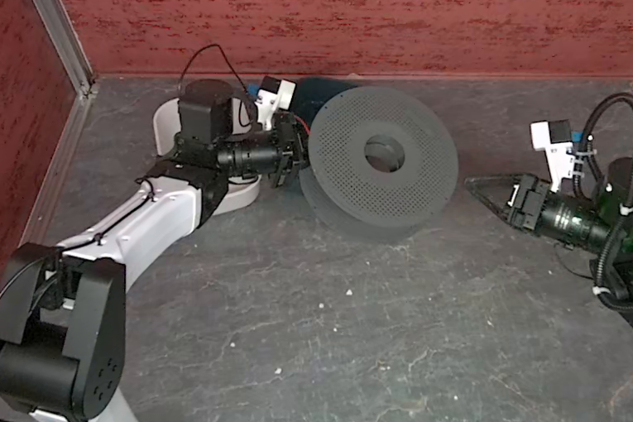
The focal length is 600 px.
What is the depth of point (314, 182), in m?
0.725
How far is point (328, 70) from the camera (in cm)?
127.0
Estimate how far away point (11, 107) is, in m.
1.025
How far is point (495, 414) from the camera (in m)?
0.834
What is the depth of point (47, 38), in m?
1.157
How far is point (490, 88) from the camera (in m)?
1.229
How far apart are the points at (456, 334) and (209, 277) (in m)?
0.397
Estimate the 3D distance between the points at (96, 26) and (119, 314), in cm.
82.9
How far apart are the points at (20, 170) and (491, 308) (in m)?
0.836
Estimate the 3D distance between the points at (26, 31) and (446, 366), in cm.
91.1
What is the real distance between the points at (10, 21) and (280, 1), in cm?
46.4
